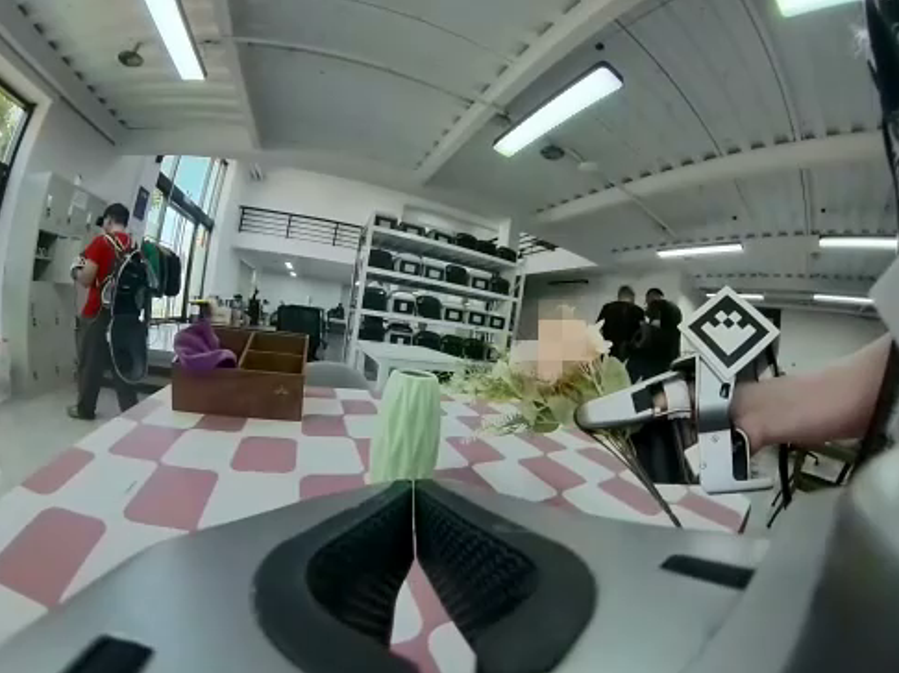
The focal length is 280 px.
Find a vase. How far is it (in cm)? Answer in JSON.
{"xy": [407, 428], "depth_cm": 19.8}
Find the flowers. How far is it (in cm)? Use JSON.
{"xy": [531, 398], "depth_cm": 27.0}
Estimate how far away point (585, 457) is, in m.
0.373
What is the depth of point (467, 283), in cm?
313.4
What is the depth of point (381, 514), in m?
0.085
